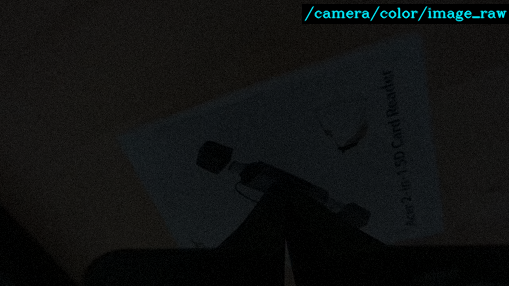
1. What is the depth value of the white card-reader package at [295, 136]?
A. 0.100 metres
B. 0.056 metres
A
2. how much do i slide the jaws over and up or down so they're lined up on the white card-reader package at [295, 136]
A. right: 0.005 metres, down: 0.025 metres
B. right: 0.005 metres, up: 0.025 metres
B
